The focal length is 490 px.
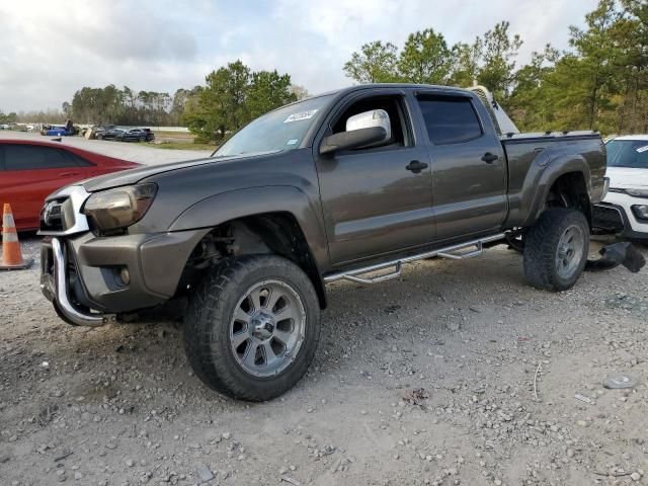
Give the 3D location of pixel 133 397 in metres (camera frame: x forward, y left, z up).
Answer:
(2.88, 1.13, -0.91)

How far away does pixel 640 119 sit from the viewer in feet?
74.4

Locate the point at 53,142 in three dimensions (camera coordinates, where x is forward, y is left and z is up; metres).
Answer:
(7.29, 4.05, 1.51)

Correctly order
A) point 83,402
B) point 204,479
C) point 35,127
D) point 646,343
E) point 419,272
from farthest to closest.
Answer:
point 35,127 → point 419,272 → point 646,343 → point 83,402 → point 204,479

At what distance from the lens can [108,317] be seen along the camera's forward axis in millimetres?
2662

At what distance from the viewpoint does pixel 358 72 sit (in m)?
29.6

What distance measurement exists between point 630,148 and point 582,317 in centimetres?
475

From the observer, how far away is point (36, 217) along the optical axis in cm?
677

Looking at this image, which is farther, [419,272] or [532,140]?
[419,272]

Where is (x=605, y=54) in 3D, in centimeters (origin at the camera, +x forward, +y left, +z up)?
(2023, -1171, 784)

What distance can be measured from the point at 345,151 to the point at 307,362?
139cm

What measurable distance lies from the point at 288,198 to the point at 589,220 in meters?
3.82

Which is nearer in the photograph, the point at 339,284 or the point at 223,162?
the point at 223,162

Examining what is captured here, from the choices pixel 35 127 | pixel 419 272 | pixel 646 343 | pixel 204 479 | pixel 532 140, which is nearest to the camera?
pixel 204 479

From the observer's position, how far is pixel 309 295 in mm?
2949

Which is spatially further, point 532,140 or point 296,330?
point 532,140

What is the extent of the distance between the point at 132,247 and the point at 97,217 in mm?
296

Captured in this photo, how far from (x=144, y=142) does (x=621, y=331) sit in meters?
43.8

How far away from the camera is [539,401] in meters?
2.82

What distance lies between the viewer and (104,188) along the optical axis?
2.65 metres

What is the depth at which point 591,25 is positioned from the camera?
21.5 meters

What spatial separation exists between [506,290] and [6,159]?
674cm

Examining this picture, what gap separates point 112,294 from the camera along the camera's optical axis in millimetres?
2492
